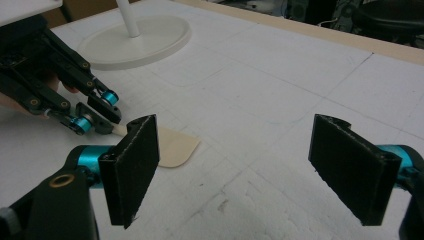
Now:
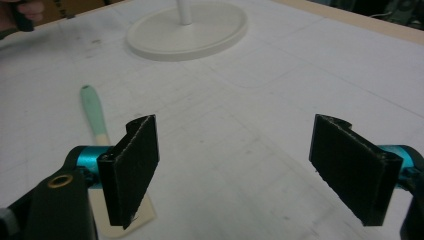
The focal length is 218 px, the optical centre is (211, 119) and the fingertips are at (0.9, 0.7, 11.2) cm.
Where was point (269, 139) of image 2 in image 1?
[196, 125]
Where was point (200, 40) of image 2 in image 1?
[145, 49]
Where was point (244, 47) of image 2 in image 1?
[185, 53]
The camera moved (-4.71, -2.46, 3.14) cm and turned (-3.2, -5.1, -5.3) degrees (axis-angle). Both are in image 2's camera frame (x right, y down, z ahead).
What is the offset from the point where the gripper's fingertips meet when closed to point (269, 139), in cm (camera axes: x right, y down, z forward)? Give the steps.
Match in image 1: (196, 125)
Lens distortion: small
Without the rotation = (196, 125) rotated by (3.2, 5.1, 5.3) degrees = (215, 112)
Parallax in x = 215 - 269 = -54 px
Pixels from centre = 215 - 211 = 4 px
Depth = (focal length * move right - pixels from centre * move ahead) / parallax = (218 * (-4.71) - 4 * 3.14) / (-54) = (-1026.78 - 12.56) / (-54) = -1039.34 / (-54) = 19.2 cm
Right of the camera = (x - centre x) * depth / focal length = (269 - 211) * 19.2 / 218 = 5.1 cm
Down from the camera = (y - centre y) * depth / focal length = (139 - 119) * 19.2 / 218 = 1.8 cm
From the fingertips = (right, down, depth) - fingertips = (5.1, 1.8, 19.2) - (0.9, 0.7, 11.2) = (4.2, 1.1, 8.0) cm
Between the fingers? no
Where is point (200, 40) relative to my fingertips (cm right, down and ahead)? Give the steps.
Match in image 1: (145, 49)
Lens distortion: small
Without the rotation = (145, 49) rotated by (3.2, 5.1, 5.3) degrees = (172, 32)
Parallax in x = 172 - 200 = -28 px
Pixels from centre = 172 - 211 = -39 px
Depth = (focal length * move right - pixels from centre * move ahead) / parallax = (218 * (-4.71) - (-39) * 3.14) / (-28) = (-1026.78 - (-122.46)) / (-28) = -904.32 / (-28) = 32.3 cm
Right of the camera = (x - centre x) * depth / focal length = (200 - 211) * 32.3 / 218 = -1.6 cm
Down from the camera = (y - centre y) * depth / focal length = (40 - 119) * 32.3 / 218 = -11.7 cm
From the fingertips = (right, down, depth) - fingertips = (-1.6, -11.7, 32.3) - (0.9, 0.7, 11.2) = (-2.5, -12.4, 21.1) cm
Between the fingers? no
